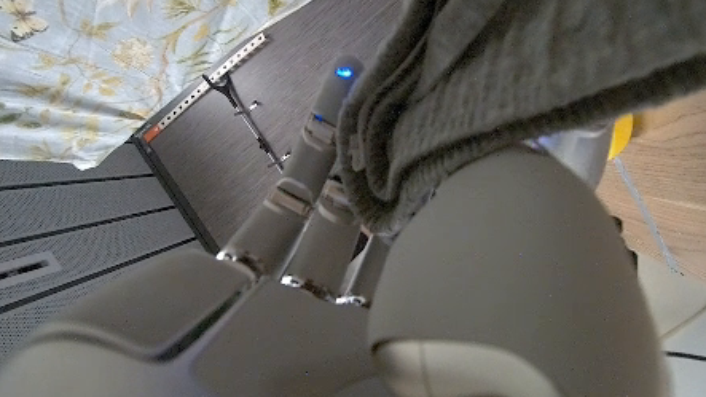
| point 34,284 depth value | 1340 millimetres. |
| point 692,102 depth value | 237 millimetres. |
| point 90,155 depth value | 884 millimetres. |
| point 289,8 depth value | 841 millimetres. |
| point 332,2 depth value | 1801 millimetres. |
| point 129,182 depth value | 1926 millimetres. |
